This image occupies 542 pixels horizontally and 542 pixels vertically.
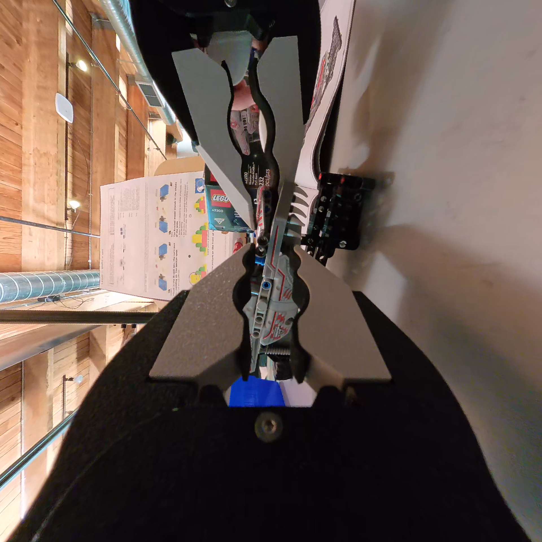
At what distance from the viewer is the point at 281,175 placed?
0.148 m

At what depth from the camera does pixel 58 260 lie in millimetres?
2869

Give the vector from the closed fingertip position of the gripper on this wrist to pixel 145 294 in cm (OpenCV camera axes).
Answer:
(-30.0, 7.0, 39.2)

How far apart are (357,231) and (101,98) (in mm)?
5663

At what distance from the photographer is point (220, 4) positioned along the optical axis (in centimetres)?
10.6

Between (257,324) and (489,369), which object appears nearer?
(489,369)

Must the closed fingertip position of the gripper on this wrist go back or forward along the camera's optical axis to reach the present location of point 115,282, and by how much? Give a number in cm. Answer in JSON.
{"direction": "forward", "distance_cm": 44.9}

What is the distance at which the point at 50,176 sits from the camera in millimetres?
2790

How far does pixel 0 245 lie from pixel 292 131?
3.853m

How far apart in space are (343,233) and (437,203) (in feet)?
0.203

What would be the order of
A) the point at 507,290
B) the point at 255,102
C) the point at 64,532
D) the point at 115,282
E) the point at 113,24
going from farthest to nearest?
the point at 113,24 > the point at 115,282 > the point at 255,102 > the point at 507,290 > the point at 64,532

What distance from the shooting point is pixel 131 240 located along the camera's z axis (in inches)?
22.11

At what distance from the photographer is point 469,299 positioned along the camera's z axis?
8.2 cm

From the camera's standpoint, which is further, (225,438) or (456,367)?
(456,367)

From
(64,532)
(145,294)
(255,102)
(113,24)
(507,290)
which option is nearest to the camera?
(64,532)

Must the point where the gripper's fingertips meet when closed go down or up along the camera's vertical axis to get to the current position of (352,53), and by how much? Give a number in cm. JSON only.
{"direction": "up", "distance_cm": 16.0}

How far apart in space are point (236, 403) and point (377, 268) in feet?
1.122

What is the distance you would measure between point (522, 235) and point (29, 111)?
4.424 m

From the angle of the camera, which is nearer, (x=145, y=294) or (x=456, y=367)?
(x=456, y=367)

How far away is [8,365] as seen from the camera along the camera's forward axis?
5.492 ft

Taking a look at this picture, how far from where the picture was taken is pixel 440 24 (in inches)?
3.85

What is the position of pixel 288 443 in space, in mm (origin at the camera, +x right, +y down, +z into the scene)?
(4, 36, 47)

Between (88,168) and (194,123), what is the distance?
202.61 inches

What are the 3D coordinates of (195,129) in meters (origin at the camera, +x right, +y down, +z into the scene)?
(-0.042, -0.079, 0.127)

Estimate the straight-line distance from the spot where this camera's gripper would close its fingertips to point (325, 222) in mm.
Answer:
41

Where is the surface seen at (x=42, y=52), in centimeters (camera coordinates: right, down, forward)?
(-275.9, -263.7, 274.2)

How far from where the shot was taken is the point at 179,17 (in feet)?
0.352
